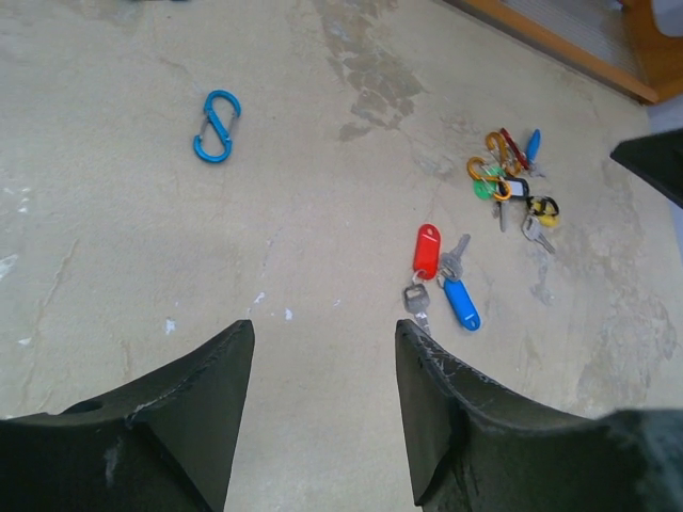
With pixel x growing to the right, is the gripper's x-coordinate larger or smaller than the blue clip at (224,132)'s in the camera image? larger
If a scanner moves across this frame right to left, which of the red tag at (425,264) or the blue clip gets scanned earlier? the red tag
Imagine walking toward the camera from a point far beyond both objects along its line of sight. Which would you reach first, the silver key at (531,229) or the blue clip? the silver key
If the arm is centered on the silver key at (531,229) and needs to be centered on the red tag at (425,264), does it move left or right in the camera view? left
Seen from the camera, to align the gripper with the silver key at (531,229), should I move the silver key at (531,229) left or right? left
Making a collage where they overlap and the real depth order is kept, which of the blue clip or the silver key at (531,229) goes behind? the silver key
